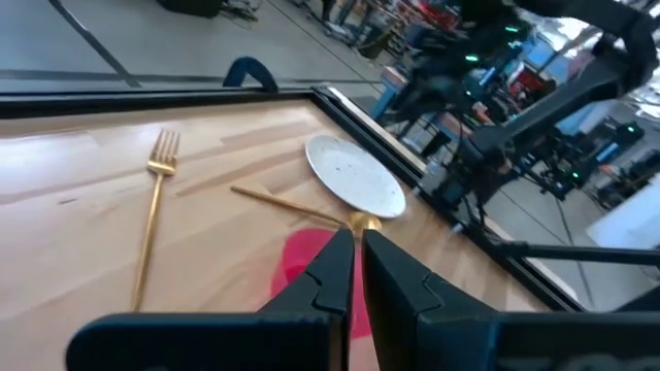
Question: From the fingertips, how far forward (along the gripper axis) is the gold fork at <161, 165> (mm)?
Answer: Approx. 253 millimeters.

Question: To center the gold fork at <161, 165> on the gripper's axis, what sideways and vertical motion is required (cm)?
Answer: Move 19.9 centimeters to the left and 4.5 centimeters down.

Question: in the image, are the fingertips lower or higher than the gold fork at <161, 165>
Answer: In the image, the fingertips appear lower than the gold fork at <161, 165>.

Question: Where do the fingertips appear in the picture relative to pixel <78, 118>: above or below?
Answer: The fingertips appear below pixel <78, 118> in the picture.

